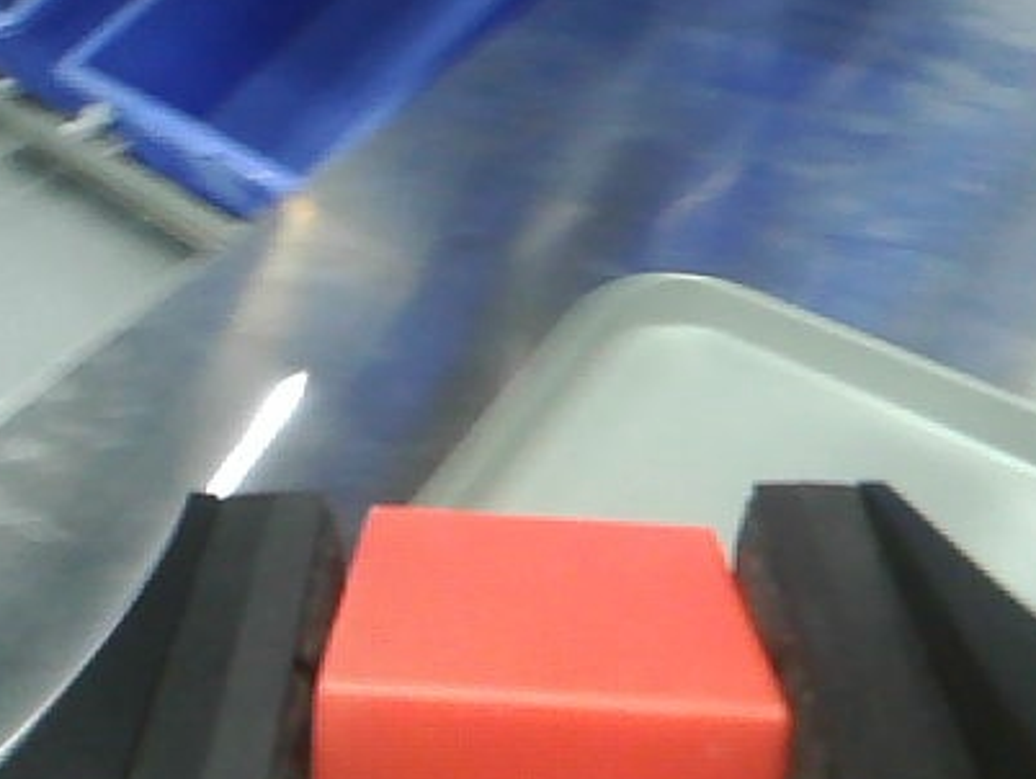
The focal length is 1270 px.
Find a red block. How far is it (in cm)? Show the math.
Pixel: (542, 700)
Edges: (315, 699), (782, 699)
Apparent span = 782 - 315 = 467 px
True span ≈ 3.3 cm
Depth = focal length · true span / apparent span = 1270 · 3.3 / 467 = 9.0 cm
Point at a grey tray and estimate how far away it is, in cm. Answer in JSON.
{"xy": [949, 457], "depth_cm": 36.8}
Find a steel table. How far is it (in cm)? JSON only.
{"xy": [846, 94], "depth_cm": 49.9}
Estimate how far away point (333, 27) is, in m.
1.418
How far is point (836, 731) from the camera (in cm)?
8.4
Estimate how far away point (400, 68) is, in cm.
136.2
